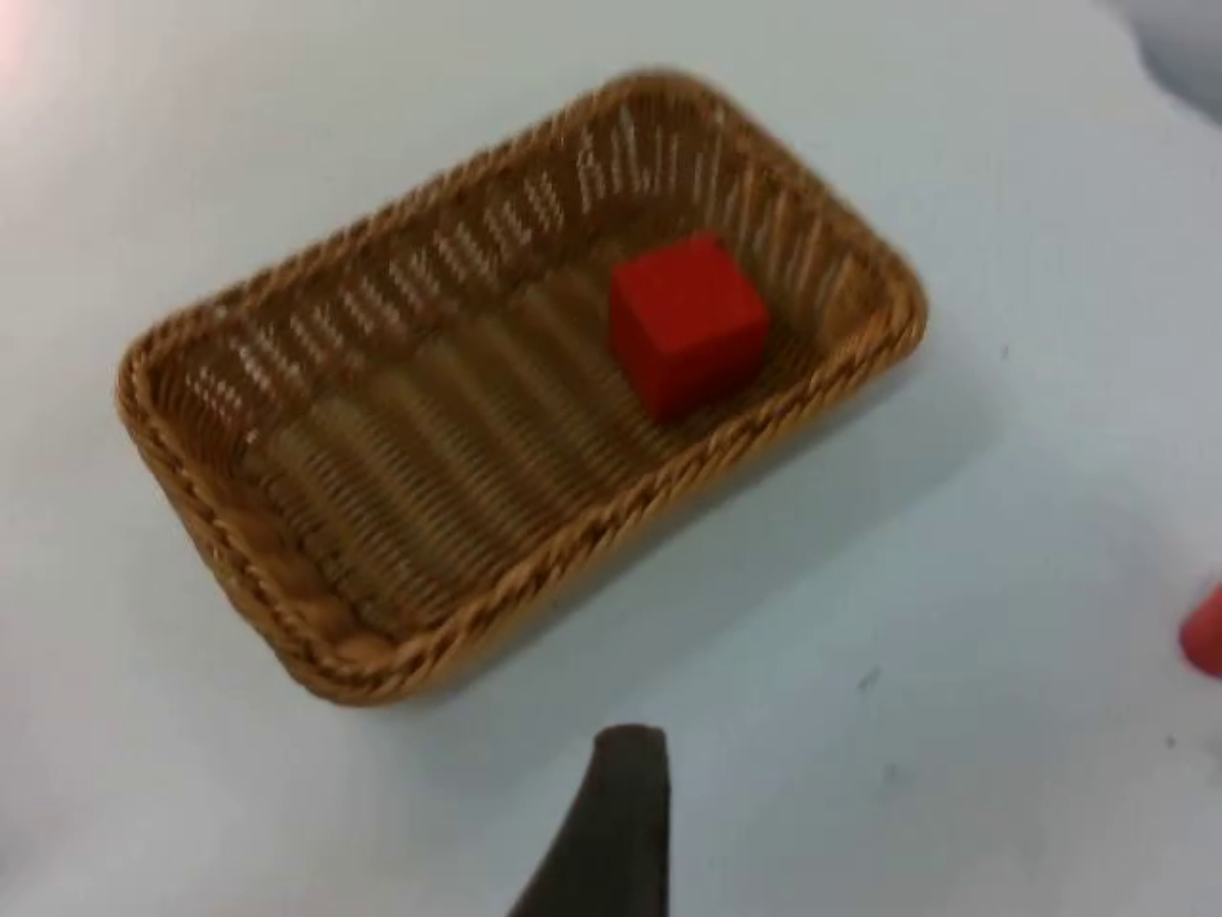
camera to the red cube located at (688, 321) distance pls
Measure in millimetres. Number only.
466
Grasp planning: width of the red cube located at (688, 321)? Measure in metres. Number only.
0.069
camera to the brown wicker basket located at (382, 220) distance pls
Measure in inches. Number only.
19.7
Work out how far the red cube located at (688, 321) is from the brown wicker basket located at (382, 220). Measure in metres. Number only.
0.142
